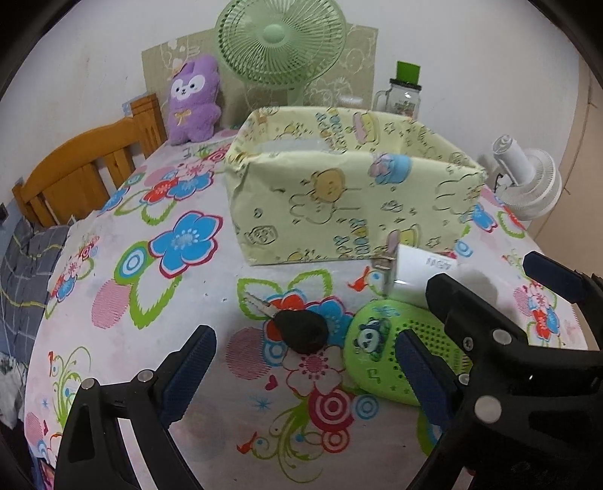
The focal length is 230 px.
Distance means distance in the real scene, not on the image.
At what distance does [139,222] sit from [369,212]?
279 millimetres

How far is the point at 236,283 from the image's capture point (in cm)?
18.5

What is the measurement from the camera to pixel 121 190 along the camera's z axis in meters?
0.31

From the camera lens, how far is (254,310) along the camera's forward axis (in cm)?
16.9

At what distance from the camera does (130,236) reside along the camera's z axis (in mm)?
228

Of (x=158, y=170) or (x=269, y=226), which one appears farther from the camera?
(x=158, y=170)

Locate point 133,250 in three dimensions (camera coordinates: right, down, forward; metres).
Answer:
(-0.193, -0.014, 0.212)

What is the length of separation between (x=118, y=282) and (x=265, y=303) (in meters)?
0.17

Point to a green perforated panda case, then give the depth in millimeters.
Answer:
[384,352], 139 millimeters

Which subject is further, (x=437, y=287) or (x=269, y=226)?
(x=269, y=226)

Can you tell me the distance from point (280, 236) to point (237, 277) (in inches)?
2.15

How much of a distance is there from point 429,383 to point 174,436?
154mm

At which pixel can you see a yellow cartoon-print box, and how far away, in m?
[347, 196], 0.141 m

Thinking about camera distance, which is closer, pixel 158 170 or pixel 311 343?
pixel 311 343

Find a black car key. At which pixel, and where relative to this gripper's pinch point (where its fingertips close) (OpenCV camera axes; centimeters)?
[298,329], offset (-0.4, 1.1, 2.6)

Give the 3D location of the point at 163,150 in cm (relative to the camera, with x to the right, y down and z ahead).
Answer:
(-33.0, -26.4, 42.3)

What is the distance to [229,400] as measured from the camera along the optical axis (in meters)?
0.12

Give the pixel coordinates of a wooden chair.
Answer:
(87, 170)

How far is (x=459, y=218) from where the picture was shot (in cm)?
16.3

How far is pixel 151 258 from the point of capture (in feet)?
0.67

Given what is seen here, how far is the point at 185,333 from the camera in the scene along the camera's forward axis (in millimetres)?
154
